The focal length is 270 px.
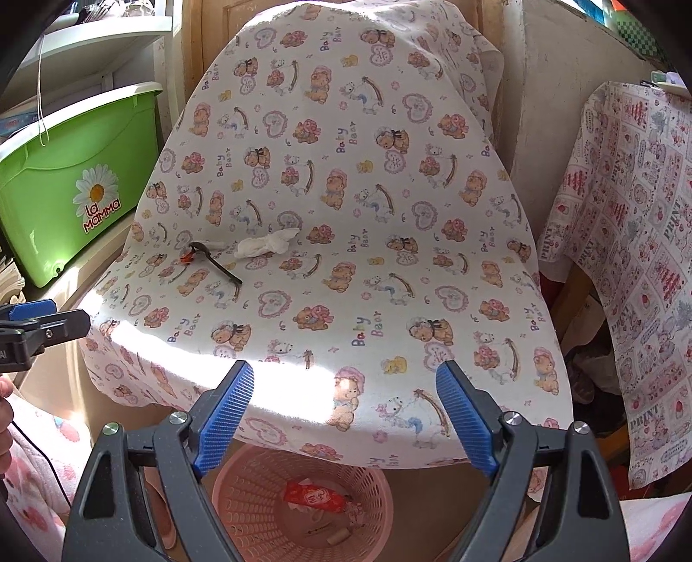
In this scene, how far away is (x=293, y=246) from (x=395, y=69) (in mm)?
244

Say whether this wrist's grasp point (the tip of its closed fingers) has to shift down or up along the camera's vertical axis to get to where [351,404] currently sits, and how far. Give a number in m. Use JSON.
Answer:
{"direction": "down", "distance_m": 0.038}

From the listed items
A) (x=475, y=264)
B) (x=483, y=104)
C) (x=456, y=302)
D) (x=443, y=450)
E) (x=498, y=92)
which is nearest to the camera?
(x=443, y=450)

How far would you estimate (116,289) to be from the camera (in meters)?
0.260

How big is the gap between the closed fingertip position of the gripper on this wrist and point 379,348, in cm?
7.5

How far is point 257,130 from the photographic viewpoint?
27.5 centimetres

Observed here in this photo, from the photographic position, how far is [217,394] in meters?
0.084

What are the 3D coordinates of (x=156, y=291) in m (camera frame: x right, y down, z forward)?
(-0.225, 0.000, 0.257)

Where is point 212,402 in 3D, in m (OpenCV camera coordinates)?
(-0.047, 0.039, 0.079)

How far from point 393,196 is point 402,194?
0.011 m

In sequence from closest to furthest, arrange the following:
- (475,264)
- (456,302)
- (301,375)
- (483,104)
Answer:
1. (301,375)
2. (456,302)
3. (475,264)
4. (483,104)

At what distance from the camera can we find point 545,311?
8.70 inches

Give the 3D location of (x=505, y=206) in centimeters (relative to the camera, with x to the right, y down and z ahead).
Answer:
(19.4, -10.3, 27.0)

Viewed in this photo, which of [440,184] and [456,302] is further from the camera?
[440,184]

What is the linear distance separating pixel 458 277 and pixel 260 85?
33.0cm

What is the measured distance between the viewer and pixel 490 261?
285 millimetres

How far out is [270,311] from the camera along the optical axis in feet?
0.760

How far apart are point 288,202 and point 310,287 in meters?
0.129

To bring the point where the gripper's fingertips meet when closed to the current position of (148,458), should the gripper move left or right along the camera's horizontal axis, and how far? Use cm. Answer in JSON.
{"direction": "left", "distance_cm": 6.3}

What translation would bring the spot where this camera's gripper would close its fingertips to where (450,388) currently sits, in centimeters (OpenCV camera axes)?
(4.1, 0.3, -3.3)

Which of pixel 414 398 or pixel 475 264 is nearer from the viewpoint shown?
pixel 414 398

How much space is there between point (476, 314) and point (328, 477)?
44.7cm

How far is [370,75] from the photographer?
221mm

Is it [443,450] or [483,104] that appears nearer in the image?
[443,450]

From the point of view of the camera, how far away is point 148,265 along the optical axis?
29.8 cm

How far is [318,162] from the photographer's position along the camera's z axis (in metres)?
0.286

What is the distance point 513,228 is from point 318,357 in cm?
28.4
